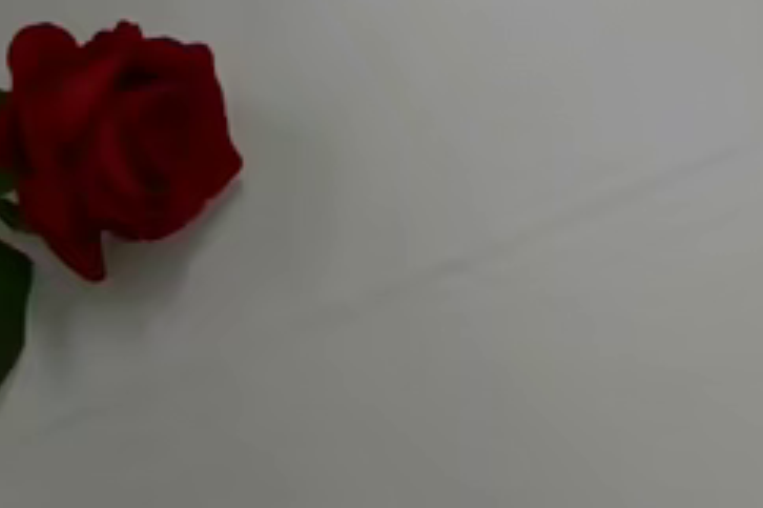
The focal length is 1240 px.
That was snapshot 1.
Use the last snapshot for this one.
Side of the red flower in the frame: left.
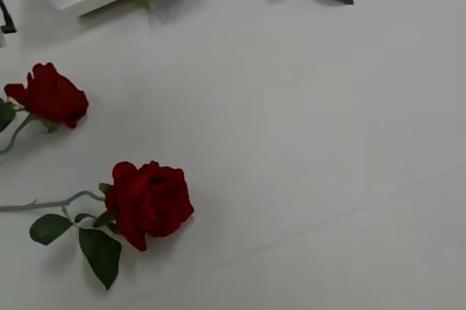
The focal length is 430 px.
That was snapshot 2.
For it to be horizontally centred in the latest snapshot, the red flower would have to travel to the right.
